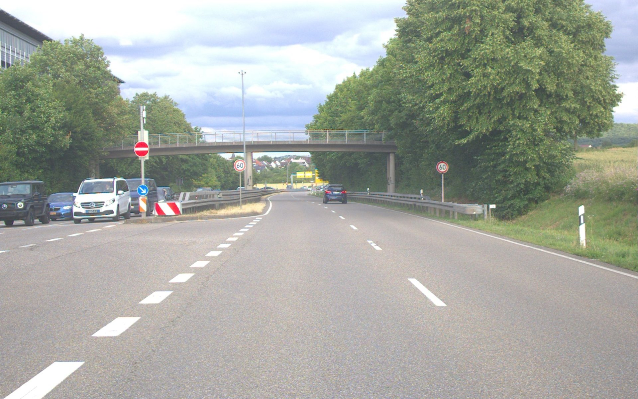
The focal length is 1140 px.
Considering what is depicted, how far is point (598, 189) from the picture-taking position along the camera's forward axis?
4300cm

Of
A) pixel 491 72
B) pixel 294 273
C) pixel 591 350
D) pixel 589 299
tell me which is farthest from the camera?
pixel 491 72

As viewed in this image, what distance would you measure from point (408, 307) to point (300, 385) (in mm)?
5521

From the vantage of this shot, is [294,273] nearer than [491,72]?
Yes

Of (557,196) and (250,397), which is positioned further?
(557,196)

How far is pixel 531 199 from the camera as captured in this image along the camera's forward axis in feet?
160

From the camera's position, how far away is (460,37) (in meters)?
48.1

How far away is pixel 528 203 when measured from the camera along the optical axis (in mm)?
48390

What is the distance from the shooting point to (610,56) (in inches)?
1940

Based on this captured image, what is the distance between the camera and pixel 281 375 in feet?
29.1

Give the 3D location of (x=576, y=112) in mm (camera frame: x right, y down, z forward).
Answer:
(10862, -3465, 47685)

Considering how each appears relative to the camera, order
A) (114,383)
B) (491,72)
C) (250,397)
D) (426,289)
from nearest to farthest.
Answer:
1. (250,397)
2. (114,383)
3. (426,289)
4. (491,72)

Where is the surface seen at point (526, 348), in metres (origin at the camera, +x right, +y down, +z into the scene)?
(1.94, 1.41, 10.55)

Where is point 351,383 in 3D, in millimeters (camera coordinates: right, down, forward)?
(262, 1422, 8692)

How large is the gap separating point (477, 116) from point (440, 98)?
1799 mm

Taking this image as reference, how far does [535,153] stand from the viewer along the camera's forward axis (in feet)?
157

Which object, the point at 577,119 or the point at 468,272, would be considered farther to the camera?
the point at 577,119

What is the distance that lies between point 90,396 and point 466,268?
1306cm

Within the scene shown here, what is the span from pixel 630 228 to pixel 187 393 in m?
27.0

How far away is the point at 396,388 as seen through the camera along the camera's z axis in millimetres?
8543

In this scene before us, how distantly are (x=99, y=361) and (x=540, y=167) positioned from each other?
40.1 meters

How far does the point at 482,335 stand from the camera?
11547 millimetres

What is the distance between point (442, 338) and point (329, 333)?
1.15 metres
